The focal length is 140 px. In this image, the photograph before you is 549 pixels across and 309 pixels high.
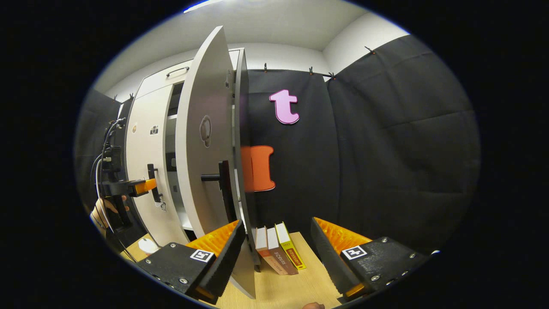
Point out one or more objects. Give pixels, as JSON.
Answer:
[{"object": "wooden table", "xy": [296, 292]}]

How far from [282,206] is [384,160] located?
33.7 cm

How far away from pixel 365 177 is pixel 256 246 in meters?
0.354

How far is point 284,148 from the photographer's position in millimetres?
409

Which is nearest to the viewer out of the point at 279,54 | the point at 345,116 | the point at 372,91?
the point at 372,91

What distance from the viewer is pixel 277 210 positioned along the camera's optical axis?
0.404 metres

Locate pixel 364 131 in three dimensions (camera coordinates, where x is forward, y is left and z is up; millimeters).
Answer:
(337, -261, 86)

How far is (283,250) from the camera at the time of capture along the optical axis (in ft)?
0.570

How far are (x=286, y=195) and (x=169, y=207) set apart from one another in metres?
0.326

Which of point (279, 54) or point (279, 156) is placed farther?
point (279, 54)

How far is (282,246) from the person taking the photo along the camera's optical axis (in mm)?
182

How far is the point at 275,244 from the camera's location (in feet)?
0.574

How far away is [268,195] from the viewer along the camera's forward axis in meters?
0.398

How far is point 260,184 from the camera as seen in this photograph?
39.2 centimetres

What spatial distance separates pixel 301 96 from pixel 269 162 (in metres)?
0.269

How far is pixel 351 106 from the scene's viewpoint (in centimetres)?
36.3

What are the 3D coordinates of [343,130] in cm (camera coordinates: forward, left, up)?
(41.1, -22.6, 10.3)

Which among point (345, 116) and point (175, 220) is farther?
point (345, 116)
